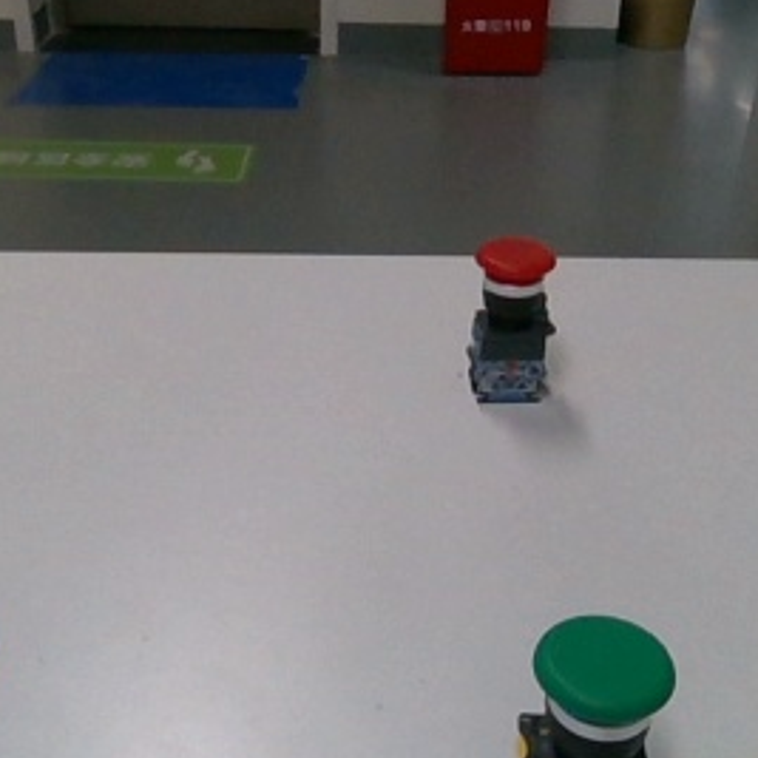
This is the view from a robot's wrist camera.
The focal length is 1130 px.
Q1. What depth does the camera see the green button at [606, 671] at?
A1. About 29.3 cm.

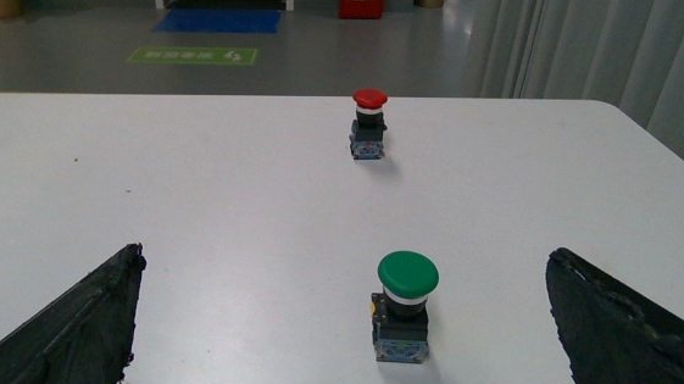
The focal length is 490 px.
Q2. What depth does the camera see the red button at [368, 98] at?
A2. About 53.1 cm.

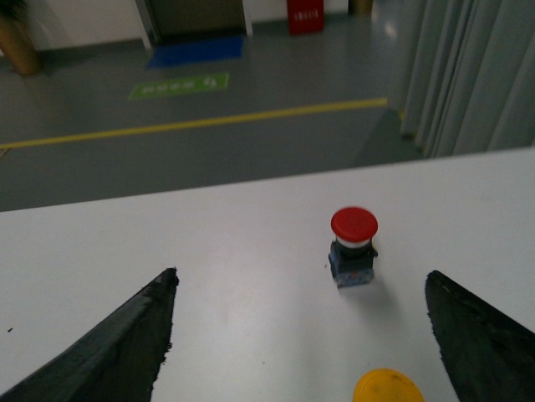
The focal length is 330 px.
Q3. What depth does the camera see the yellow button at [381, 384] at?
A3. About 18.9 cm.

